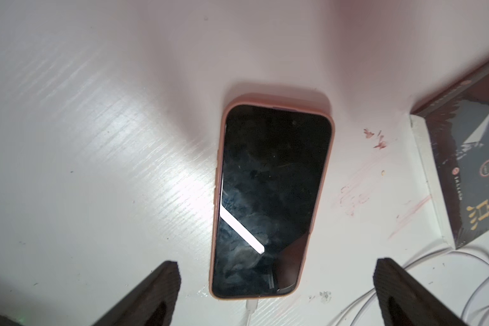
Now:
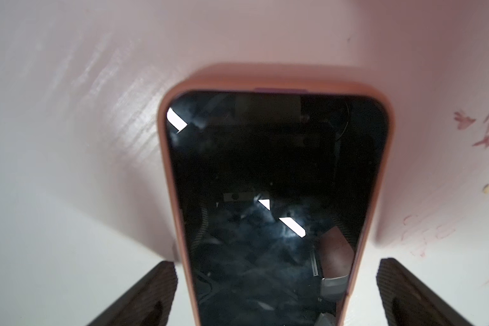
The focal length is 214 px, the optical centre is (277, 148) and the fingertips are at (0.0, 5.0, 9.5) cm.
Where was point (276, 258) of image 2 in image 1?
[271, 204]
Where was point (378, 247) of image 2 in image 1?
[327, 207]
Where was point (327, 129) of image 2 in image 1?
[303, 128]
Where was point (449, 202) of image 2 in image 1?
[364, 180]
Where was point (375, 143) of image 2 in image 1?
[326, 139]
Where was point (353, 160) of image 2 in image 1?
[314, 148]
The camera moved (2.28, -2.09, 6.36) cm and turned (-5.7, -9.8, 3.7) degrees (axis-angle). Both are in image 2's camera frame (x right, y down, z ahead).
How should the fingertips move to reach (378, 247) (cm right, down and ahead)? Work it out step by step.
Match in image 1: (327, 207)
Lens distortion: small
Without the rotation = (327, 207) rotated by (5.7, 9.8, -3.7) degrees = (369, 183)
Shift in y = 183 − 247 = -64 px
Pixels from centre = 183 − 148 = 35 px
Depth = (focal length × move down − pixels from centre × move ahead) / shift = (214 × (-2.09) − 35 × 6.36) / (-64) = (-447.26 − 222.6) / (-64) = -669.86 / (-64) = 10.5 cm
Right of the camera ≈ 5.0 cm
Down from the camera ≈ 4.6 cm
From the fingertips = (right, down, depth) − fingertips = (5.0, 4.6, 10.5) − (0.0, 5.0, 9.5) = (5.0, -0.4, 1.0) cm
Between the fingers? maybe
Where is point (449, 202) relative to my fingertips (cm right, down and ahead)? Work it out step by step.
Match in image 1: (364, 180)
Lens distortion: small
Without the rotation = (364, 180) rotated by (5.7, 9.8, -3.7) degrees = (411, 153)
Shift in y = 153 − 202 = -49 px
Pixels from centre = 153 − 148 = 5 px
Depth = (focal length × move down − pixels from centre × move ahead) / shift = (214 × (-2.09) − 5 × 6.36) / (-49) = (-447.26 − 31.8) / (-49) = -479.06 / (-49) = 9.8 cm
Right of the camera ≈ 7.9 cm
Down from the camera ≈ 2.3 cm
From the fingertips = (right, down, depth) − fingertips = (7.9, 2.3, 9.8) − (0.0, 5.0, 9.5) = (7.9, -2.7, 0.3) cm
Between the fingers? no
